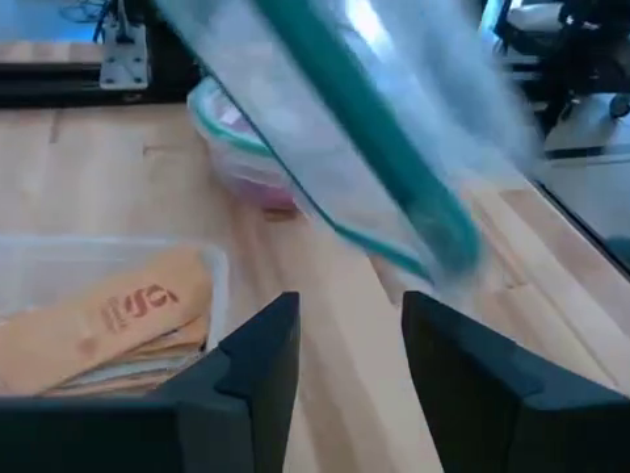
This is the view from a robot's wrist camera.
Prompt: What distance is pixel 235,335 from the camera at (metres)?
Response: 0.079

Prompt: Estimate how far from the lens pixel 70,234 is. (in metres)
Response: 0.335

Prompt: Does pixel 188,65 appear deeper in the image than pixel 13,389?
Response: yes

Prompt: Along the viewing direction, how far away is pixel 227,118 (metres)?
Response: 0.345

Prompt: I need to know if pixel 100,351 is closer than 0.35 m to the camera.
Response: yes

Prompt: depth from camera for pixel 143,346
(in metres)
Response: 0.268

